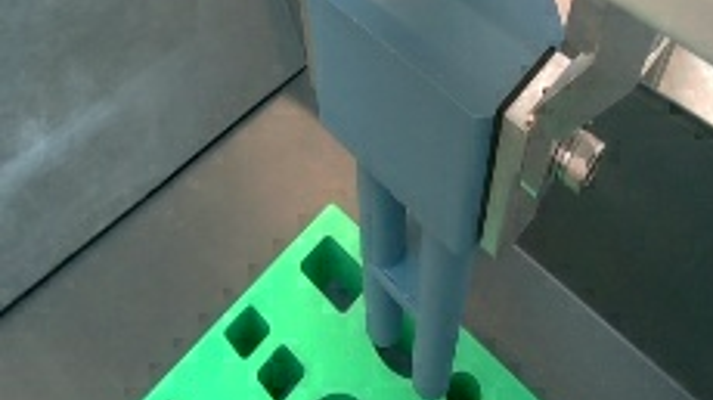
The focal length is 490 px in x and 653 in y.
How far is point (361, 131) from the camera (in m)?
0.15
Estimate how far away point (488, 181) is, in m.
0.12
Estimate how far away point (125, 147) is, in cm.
47.7
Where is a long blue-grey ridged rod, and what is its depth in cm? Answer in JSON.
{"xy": [441, 274], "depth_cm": 16.7}
